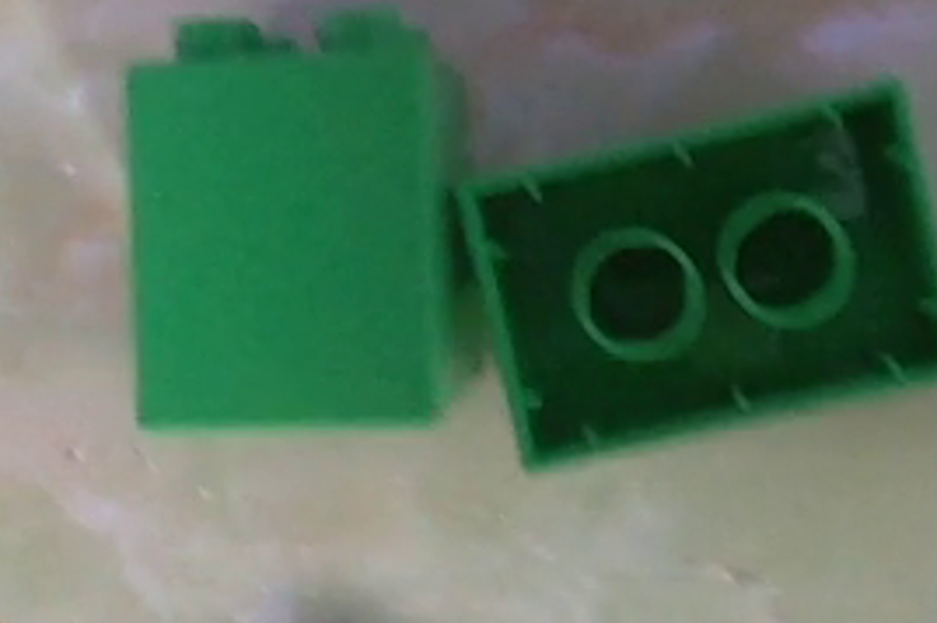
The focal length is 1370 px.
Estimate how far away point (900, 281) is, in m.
0.14
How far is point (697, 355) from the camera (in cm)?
14.6
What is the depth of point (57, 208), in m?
0.17
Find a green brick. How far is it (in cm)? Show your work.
Location: (288, 169)
Opposite edges: (134, 225), (448, 215)
Span in pixels = sqrt((448 - 134)**2 + (225 - 215)**2) = 314 px
True span ~ 3.2 cm
Depth = focal length * true span / span in pixels = 1370 * 3.2 / 314 = 14.0 cm
